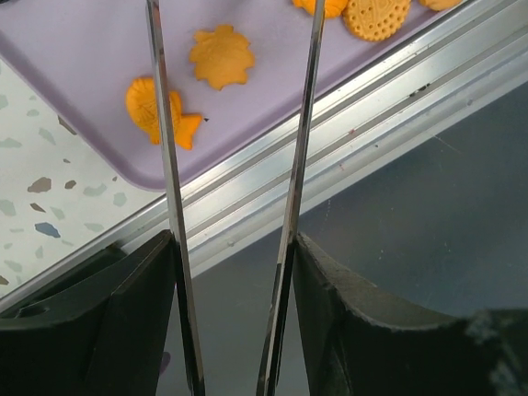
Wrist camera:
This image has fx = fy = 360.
how far away is the star cookie at x=222, y=55 from the camera in this shot
Use centimeters. Tell me briefly. -> Estimated at 24 cm.
How far from the fish cookie at x=142, y=104 is the star cookie at x=222, y=55? Use centimeters. Answer in a sentence. -> My estimate is 6 cm.
What width must the gripper clear to close on the star cookie at x=222, y=55? Use centimeters. Tell me briefly. -> Just about 4 cm.
How far does the camera sit from the fish cookie at x=142, y=104? Use centimeters. Answer in a sentence. -> It's 25 cm away.
